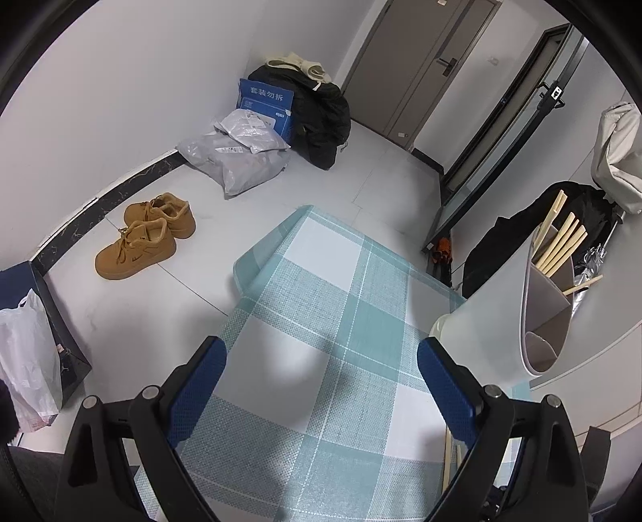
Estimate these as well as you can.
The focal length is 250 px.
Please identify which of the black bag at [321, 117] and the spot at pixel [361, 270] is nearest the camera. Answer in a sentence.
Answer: I'd say the spot at pixel [361, 270].
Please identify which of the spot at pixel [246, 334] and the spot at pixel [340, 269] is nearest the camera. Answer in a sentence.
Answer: I'd say the spot at pixel [246, 334].
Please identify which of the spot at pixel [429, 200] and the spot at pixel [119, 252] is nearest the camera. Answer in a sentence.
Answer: I'd say the spot at pixel [119, 252].
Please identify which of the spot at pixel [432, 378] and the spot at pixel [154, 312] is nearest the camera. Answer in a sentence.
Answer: I'd say the spot at pixel [432, 378].
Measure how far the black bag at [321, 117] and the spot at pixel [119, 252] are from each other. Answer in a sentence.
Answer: That's roughly 39.5 in.
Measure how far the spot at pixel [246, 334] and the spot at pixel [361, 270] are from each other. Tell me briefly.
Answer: Just about 5.8 in.
